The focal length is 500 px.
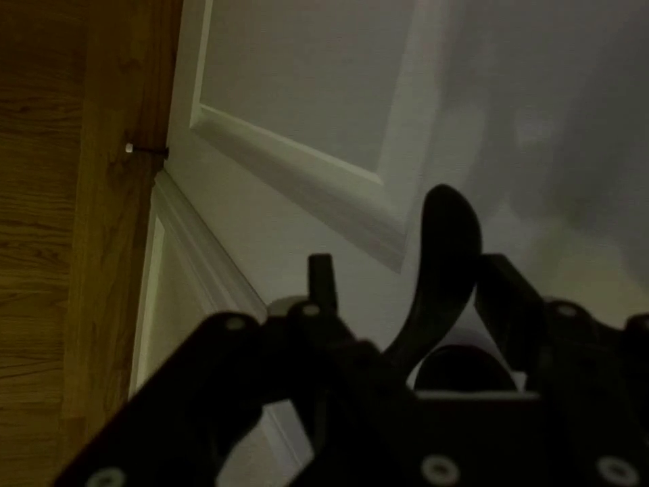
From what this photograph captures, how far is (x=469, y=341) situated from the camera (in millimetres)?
233

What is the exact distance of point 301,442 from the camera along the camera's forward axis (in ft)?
1.14

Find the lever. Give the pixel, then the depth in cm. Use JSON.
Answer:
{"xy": [448, 237], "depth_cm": 16.2}

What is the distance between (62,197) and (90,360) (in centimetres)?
38.8

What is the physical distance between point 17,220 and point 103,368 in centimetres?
39.3

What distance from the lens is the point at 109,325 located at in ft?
3.69

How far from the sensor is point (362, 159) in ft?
1.08

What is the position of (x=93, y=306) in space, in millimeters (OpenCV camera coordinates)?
(-513, 141, 1096)

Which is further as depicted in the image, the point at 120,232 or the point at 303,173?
the point at 120,232

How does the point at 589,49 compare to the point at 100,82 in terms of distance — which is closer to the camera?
the point at 589,49

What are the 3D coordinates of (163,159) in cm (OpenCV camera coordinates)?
(-34.4, -18.0, 105.9)

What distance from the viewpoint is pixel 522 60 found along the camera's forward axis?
21.5 centimetres

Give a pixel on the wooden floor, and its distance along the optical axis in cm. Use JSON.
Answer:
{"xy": [3, 270], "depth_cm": 98.5}

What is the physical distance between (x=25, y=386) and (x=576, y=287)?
1.20 meters

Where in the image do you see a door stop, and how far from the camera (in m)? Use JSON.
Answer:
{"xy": [147, 149], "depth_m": 1.021}

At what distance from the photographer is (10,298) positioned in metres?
1.01

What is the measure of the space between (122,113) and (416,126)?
2.865ft

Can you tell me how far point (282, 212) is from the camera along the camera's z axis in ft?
1.47

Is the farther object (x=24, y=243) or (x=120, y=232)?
(x=120, y=232)

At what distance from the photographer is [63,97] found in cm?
93.8
